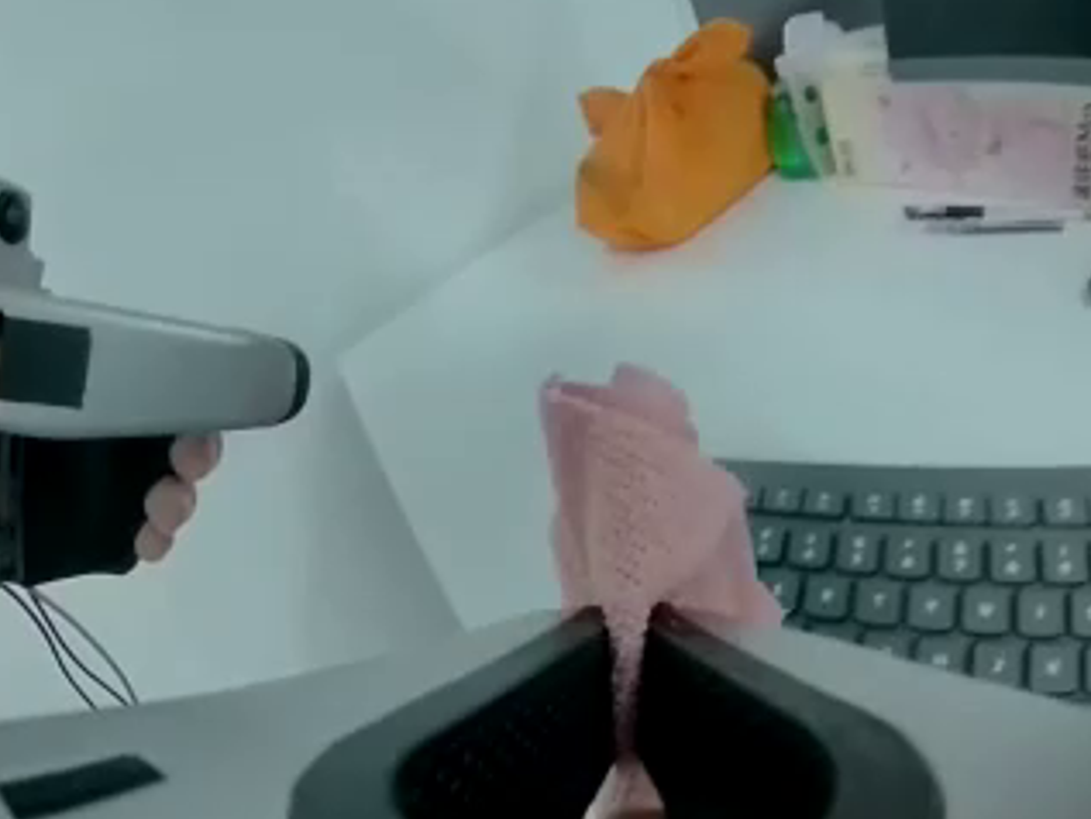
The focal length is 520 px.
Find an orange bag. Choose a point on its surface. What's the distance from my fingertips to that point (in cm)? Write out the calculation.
Where the fingertips would meet: at (591, 607), depth ≈ 10.7 cm
Orange bag: at (679, 142), depth ≈ 48.5 cm
Forward = object depth − fingertip depth = 48.5 − 10.7 = 37.8 cm
Right of the fingertips ≈ 6.2 cm
Down from the fingertips ≈ -26.7 cm
Straight-line distance = √(forward² + right² + down²) = √(37.8² + 6.2² + (-26.7)²) = 46.7 cm
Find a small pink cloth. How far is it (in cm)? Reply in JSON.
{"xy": [652, 524], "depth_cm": 10.2}
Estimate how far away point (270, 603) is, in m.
0.679
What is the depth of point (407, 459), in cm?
39.8
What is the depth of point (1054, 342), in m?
0.244
